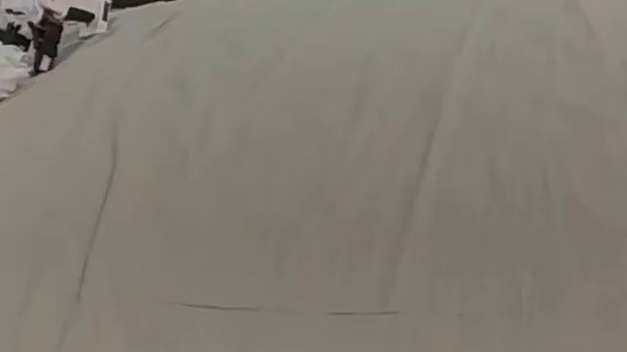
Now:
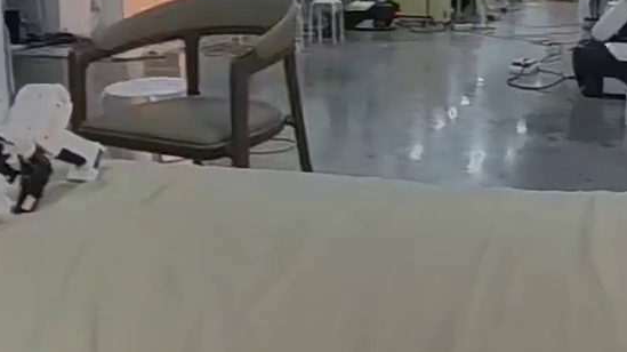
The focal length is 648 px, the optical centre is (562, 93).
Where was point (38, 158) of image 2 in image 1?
[48, 20]
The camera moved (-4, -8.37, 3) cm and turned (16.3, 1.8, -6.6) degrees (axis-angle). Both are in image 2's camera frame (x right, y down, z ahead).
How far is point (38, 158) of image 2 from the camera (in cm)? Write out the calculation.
In image 1: (48, 20)
Lens distortion: too large to triangulate
Depth: about 82.4 cm
